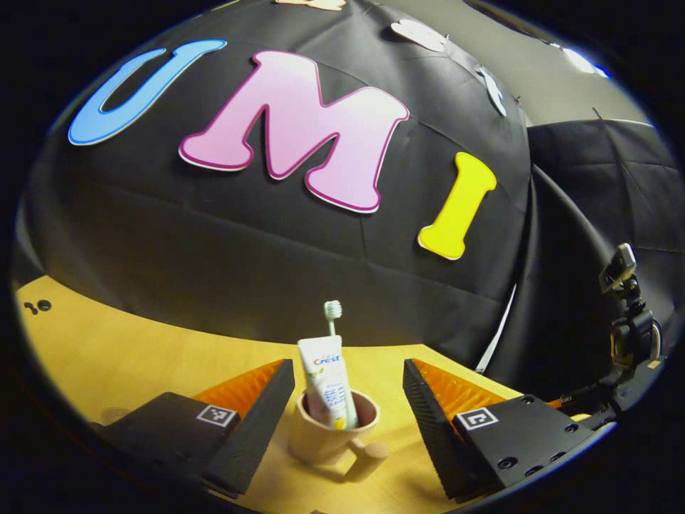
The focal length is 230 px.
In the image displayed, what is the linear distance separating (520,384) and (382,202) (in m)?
0.809

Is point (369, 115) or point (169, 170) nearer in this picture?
point (169, 170)

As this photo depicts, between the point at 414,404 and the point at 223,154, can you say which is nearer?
the point at 414,404

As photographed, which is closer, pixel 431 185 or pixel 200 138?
pixel 200 138

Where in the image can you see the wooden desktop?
[132, 357]

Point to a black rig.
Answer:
[631,335]

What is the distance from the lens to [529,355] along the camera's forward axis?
1.670ft

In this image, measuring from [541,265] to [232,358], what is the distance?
3.135ft

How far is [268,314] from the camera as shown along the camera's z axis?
16.34 inches

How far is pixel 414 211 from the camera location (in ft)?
1.537

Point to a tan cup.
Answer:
(325, 439)

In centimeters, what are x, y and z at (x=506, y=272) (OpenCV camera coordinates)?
(58.1, 5.9, 66.2)

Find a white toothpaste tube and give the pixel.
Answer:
(325, 378)

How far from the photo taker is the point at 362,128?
0.368m

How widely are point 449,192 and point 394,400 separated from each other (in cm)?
51.8

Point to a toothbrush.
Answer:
(332, 311)

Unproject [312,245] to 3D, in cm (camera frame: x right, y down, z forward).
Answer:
(-5.5, -2.4, 40.8)

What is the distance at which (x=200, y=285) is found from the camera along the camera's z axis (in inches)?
13.69

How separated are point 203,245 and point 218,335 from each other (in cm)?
20.3

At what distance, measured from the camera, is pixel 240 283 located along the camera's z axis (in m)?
0.377

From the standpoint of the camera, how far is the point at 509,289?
68.3 cm

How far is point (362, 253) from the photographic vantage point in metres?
0.450
